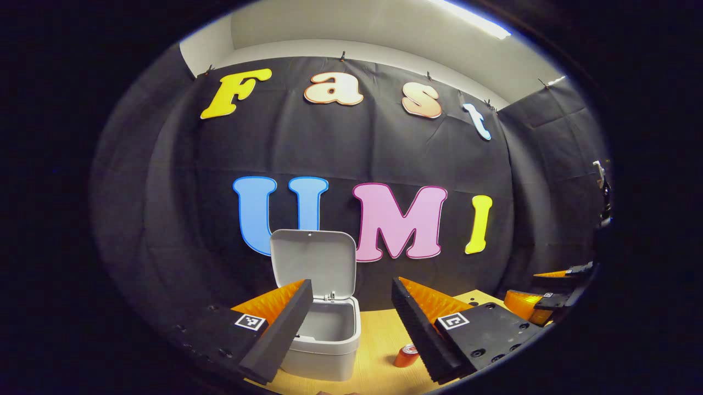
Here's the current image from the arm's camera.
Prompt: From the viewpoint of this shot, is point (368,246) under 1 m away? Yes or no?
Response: yes

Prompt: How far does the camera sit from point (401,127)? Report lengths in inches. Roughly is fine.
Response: 23 in

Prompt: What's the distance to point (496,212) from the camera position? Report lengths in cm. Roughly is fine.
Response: 62 cm

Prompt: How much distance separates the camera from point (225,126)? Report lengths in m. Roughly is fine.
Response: 0.50 m

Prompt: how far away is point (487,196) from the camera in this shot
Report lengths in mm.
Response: 615 mm

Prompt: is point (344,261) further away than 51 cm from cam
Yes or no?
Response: no

